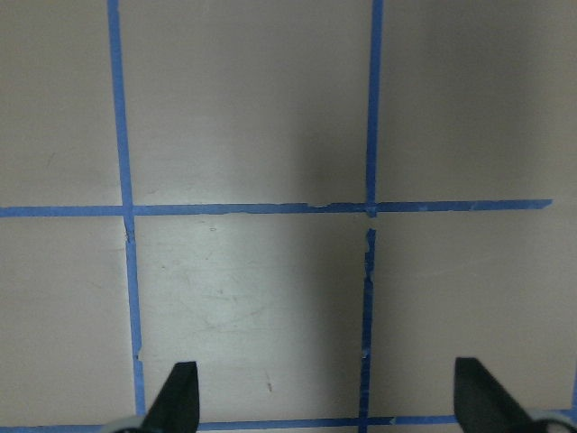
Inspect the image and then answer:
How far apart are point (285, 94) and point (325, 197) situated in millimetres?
108

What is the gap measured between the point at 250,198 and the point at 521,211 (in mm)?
279

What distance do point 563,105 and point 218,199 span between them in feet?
1.165

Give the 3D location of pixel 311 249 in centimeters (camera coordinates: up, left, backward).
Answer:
(-3.2, -2.1, -42.9)

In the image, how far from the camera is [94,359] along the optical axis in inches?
17.37

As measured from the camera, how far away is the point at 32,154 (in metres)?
0.403

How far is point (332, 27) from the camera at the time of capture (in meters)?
0.393

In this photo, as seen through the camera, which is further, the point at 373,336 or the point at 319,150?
the point at 373,336

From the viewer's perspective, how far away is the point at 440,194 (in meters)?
0.425

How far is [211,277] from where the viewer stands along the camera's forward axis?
430 millimetres

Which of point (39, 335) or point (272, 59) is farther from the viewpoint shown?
point (39, 335)

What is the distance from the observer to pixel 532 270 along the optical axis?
0.442 meters

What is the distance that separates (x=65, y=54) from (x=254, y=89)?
0.178 meters

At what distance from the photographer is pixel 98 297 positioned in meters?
0.430

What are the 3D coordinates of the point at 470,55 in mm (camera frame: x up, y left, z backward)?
(157, -172, -402)

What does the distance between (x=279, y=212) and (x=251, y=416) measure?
0.229 metres

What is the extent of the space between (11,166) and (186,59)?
199 mm

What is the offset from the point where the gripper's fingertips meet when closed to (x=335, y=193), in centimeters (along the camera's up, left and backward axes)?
(8.2, -3.3, -26.0)

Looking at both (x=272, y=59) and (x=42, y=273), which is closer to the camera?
(x=272, y=59)

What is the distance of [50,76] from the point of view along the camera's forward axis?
391 millimetres

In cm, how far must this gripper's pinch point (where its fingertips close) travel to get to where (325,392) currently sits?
32.7

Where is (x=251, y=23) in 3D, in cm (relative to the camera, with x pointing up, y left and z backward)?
(18.1, 3.7, -38.9)

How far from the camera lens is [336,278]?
0.436 metres

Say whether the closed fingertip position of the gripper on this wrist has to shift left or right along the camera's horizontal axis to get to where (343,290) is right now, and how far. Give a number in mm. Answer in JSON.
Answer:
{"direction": "right", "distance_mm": 43}

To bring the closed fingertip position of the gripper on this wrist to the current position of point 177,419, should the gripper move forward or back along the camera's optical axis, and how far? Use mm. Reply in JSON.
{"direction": "back", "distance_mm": 42}
